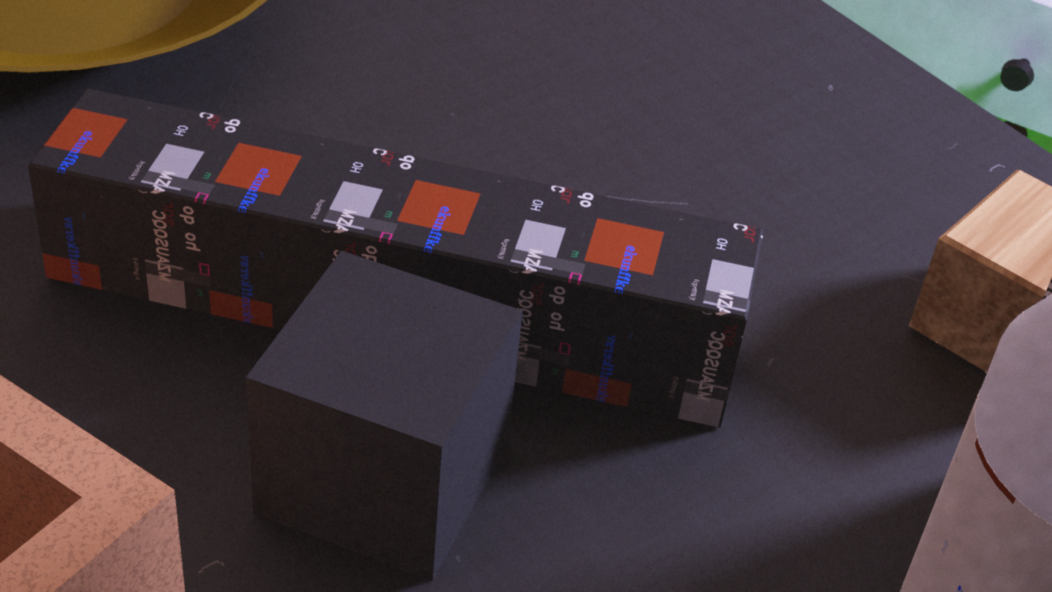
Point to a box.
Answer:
(476, 232)

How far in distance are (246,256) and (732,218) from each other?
165mm

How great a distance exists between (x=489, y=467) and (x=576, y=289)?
0.175ft

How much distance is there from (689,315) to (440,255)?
0.070 meters

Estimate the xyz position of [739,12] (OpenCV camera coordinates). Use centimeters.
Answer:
(8.2, -10.9, 61.6)

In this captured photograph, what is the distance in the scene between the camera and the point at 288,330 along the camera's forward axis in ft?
1.298

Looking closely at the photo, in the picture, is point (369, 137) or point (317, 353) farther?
point (369, 137)

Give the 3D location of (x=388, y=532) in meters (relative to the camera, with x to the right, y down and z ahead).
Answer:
(-0.035, 0.059, 0.401)

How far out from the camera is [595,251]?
17.28 inches

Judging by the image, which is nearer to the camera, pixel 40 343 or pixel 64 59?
pixel 40 343

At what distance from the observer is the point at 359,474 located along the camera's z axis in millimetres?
390

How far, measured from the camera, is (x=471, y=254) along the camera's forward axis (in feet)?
1.423

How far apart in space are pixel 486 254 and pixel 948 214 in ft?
0.602

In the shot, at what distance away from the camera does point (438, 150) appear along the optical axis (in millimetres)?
537

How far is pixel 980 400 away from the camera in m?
0.329

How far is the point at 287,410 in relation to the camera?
38.5cm

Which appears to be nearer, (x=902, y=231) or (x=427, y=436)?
(x=427, y=436)

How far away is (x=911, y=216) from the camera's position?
0.532 metres
